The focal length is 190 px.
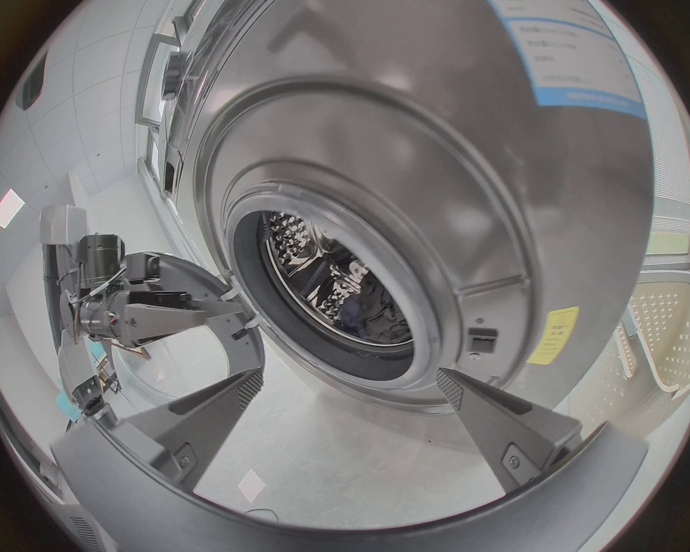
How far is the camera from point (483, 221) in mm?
72

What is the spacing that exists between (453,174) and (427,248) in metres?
0.04

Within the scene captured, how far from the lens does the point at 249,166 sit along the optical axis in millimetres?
133

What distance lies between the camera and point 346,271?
0.60 meters

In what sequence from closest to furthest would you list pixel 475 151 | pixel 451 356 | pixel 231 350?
pixel 475 151
pixel 451 356
pixel 231 350

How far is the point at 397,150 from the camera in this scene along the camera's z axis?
0.07 meters

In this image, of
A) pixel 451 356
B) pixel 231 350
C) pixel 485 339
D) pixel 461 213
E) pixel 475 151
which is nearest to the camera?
pixel 475 151

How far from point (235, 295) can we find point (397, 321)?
30.3cm

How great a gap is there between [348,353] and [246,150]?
345 millimetres

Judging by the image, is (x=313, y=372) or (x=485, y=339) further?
(x=313, y=372)

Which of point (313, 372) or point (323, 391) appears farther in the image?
point (323, 391)

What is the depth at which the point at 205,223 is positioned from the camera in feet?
0.81

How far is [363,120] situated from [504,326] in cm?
14.1

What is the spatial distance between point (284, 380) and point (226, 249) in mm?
692

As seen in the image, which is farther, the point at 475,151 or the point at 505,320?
the point at 505,320

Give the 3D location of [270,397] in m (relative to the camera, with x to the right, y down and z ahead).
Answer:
(-0.309, 0.508, 0.668)

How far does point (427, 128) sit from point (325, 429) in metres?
0.70

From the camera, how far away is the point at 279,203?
0.13 m

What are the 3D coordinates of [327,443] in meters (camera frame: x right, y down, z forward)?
(-0.051, 0.505, 0.447)

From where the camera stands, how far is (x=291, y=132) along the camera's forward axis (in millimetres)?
95

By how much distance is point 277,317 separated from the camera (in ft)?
1.14

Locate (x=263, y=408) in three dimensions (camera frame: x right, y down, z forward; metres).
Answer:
(-0.330, 0.539, 0.628)

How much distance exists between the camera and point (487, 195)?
64 millimetres
